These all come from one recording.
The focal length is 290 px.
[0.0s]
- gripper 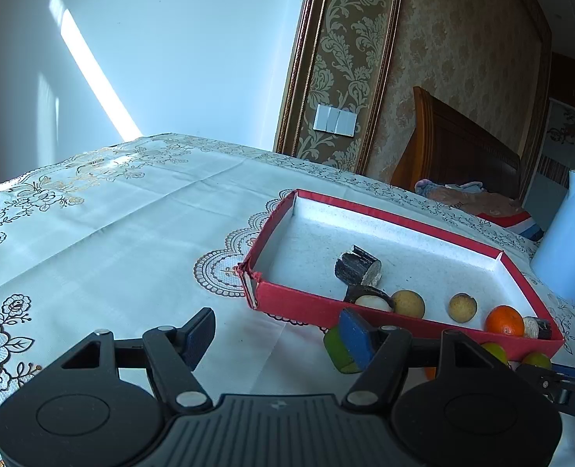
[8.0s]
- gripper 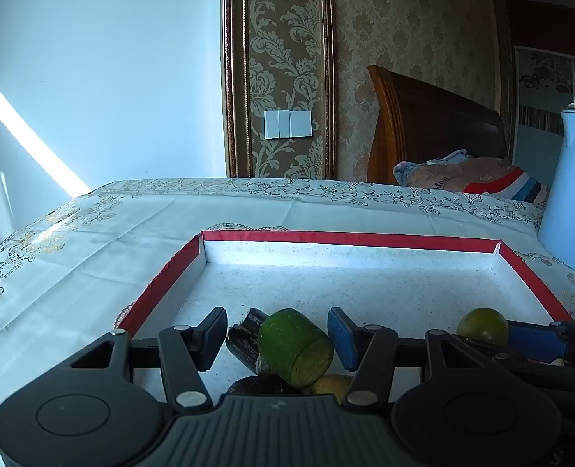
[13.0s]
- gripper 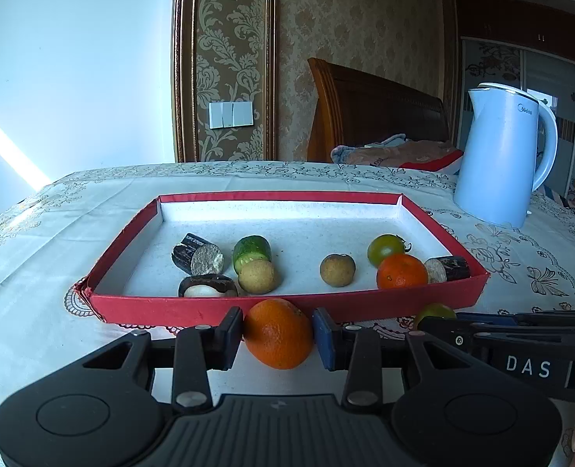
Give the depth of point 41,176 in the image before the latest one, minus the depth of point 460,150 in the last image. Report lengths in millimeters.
-1177

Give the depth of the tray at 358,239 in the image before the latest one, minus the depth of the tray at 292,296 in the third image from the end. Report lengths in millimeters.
80

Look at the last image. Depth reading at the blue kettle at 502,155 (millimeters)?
359

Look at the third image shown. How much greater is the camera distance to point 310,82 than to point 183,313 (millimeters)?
1015

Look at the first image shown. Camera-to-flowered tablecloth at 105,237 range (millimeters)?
241

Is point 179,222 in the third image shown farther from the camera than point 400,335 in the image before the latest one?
yes

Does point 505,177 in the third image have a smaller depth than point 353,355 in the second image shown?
no

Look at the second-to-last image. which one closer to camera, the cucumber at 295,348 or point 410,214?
cucumber at 295,348

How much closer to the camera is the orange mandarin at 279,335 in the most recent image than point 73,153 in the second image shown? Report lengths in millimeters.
496

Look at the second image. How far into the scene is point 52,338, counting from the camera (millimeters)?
169

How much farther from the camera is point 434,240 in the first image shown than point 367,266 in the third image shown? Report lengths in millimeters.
81

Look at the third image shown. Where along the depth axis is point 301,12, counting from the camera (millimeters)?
1013

